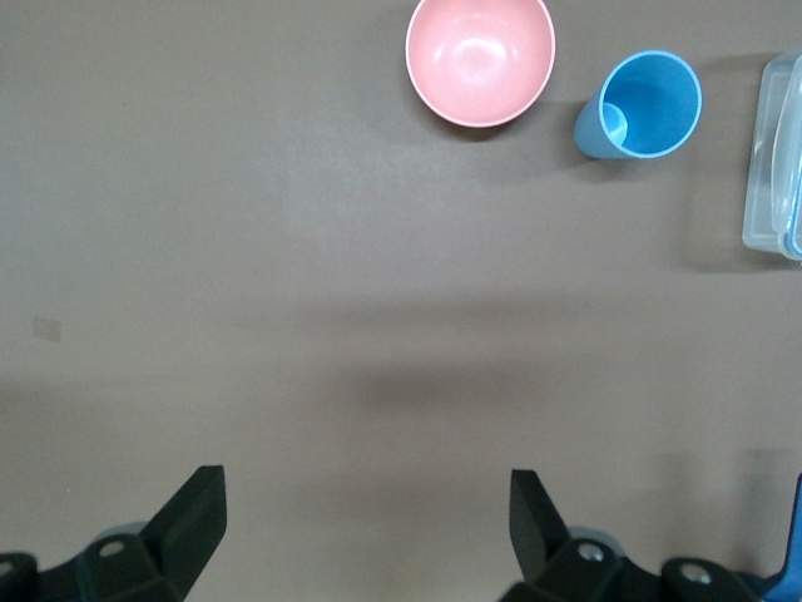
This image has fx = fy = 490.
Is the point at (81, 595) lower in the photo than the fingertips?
Yes
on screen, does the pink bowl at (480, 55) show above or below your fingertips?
Above
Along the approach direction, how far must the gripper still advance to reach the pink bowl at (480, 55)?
13.7 inches
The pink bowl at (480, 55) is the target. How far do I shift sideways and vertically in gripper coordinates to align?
3.5 inches to the right / 10.5 inches up
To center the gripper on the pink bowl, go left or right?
Right
